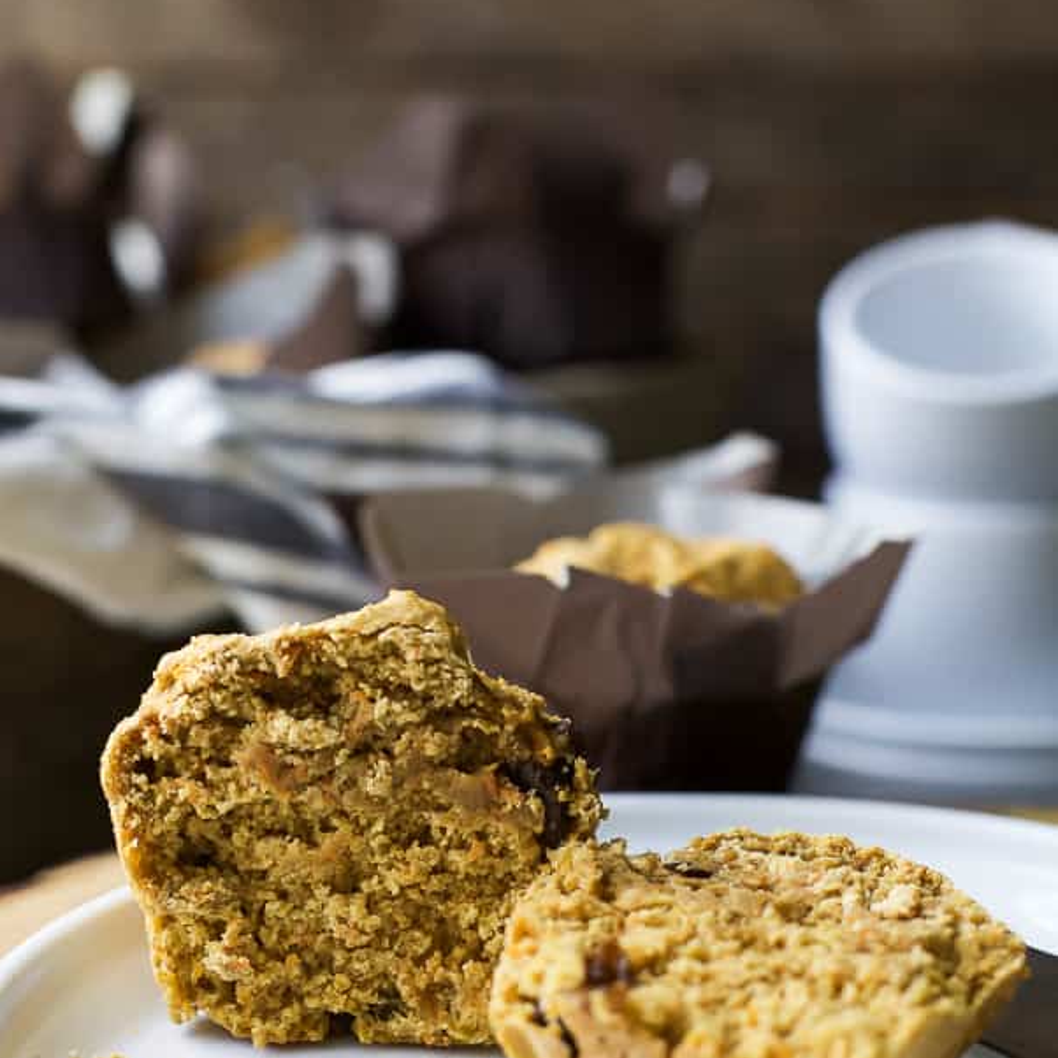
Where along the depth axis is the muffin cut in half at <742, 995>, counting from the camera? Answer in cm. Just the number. 38.3
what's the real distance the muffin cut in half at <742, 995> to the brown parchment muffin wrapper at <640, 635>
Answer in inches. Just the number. 4.7
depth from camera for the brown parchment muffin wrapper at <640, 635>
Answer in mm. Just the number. 491
